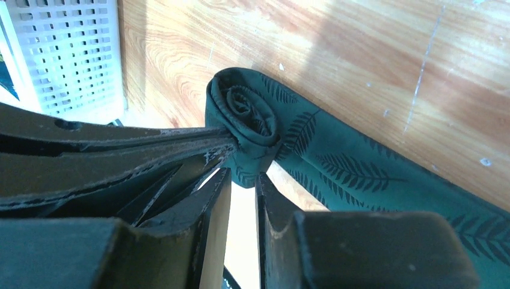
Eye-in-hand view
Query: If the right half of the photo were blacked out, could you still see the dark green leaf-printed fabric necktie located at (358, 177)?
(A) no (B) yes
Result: A
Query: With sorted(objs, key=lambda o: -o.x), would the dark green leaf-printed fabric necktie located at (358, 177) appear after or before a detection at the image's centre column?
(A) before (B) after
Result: A
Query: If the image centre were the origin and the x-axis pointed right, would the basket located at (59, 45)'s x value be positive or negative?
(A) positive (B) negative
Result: B
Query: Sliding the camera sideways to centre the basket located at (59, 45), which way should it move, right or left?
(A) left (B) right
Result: A
